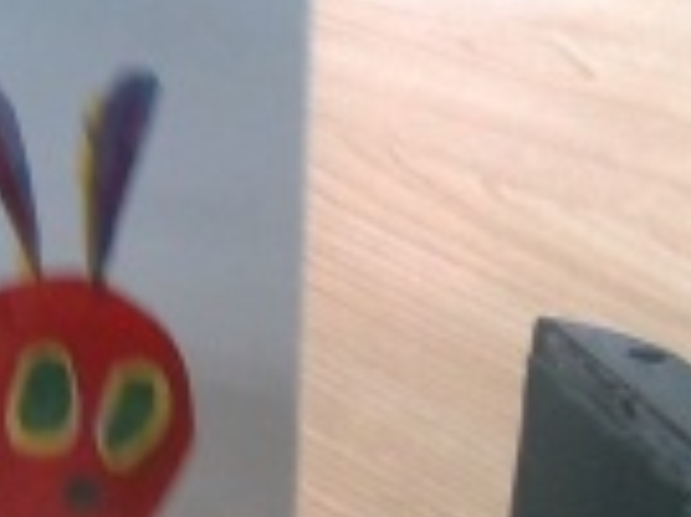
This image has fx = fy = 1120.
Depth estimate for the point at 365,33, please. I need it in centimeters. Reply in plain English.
The point at 365,33 sits 28.3 cm from the camera.
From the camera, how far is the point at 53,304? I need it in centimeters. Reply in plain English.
The point at 53,304 appears at a camera distance of 12.1 cm.
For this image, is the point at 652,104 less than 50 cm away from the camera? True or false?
true
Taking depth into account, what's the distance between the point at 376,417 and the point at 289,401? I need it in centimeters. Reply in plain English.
A string stretched from the point at 376,417 to the point at 289,401 would measure 5.4 cm.
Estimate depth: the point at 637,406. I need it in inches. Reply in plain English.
In this image, the depth of the point at 637,406 is roughly 3.6 in.
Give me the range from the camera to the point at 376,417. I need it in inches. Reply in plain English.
In this image, the depth of the point at 376,417 is roughly 7.2 in.
